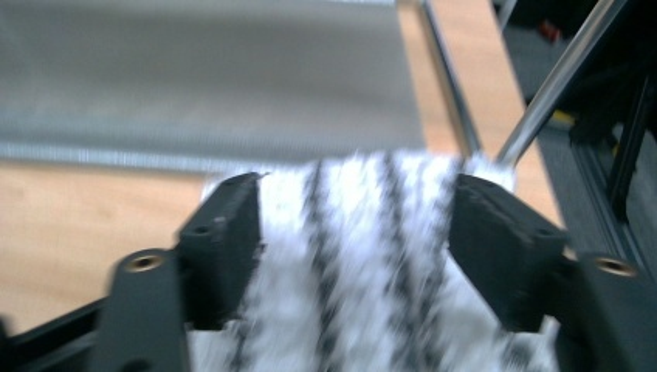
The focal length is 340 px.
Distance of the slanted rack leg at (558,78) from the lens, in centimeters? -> Roughly 16.1 cm.
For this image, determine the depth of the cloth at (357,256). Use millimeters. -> Approximately 147 mm.
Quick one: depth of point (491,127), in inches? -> Estimated at 8.9 in.
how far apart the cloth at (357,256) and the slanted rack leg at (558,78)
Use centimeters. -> Estimated: 12.9 cm.
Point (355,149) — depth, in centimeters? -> 20.5 cm from the camera.
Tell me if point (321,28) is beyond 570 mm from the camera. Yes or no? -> No.
